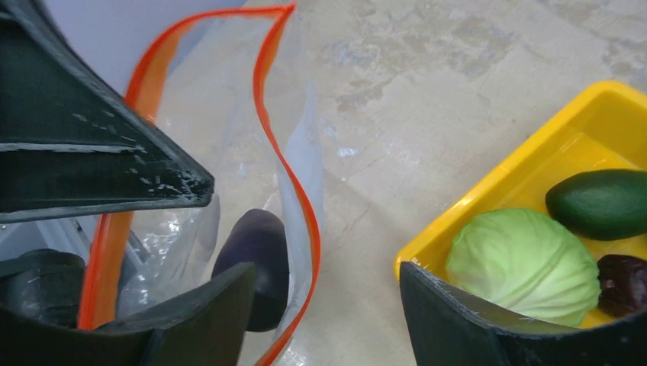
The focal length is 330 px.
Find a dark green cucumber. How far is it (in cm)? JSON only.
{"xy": [596, 202], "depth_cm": 24.8}
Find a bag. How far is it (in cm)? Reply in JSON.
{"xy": [205, 84], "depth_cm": 49.0}
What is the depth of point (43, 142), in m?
0.110
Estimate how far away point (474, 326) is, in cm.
7.2
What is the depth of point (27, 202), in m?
0.110
